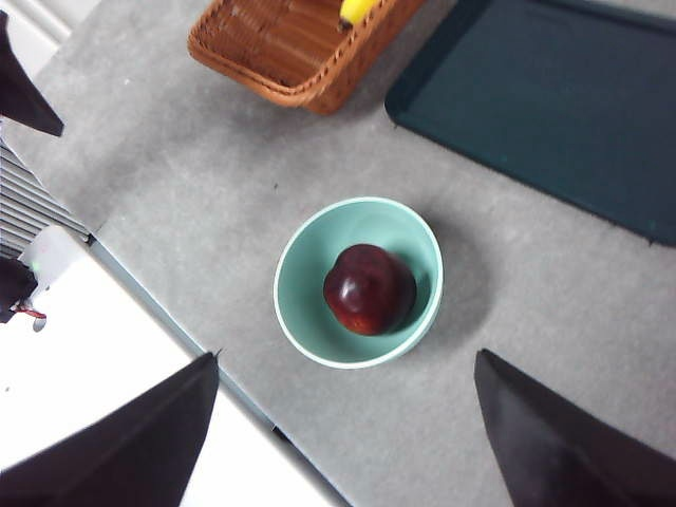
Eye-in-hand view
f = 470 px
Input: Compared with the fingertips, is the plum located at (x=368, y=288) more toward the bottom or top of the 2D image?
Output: The plum located at (x=368, y=288) is closer to the top edge than the fingertips.
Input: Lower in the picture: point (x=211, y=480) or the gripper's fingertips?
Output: Point (x=211, y=480) is lower in the picture.
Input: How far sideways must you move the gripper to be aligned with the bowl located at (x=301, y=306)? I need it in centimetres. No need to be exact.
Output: Should be 3cm to the left.
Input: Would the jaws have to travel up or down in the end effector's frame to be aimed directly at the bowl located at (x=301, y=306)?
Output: In the end effector's frame, pointing straight at the bowl located at (x=301, y=306) requires the gripper to move down.
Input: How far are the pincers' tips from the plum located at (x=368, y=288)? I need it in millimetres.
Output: approx 183mm
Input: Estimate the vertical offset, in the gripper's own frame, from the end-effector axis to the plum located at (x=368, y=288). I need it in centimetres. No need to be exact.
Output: For the arm to point straight at the plum located at (x=368, y=288), its up/down shift in the gripper frame is 6cm down.
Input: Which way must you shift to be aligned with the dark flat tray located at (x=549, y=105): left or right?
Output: For the dark flat tray located at (x=549, y=105), it's right.
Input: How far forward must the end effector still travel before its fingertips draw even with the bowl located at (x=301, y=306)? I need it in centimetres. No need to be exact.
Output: Still 21cm.
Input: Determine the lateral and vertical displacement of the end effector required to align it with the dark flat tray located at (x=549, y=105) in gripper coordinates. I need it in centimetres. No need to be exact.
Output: Aligning the claw with the dark flat tray located at (x=549, y=105) in the gripper's frame takes 16cm to the right and 4cm up.
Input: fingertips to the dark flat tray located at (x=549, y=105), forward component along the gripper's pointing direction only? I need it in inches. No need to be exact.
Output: It's 11in.
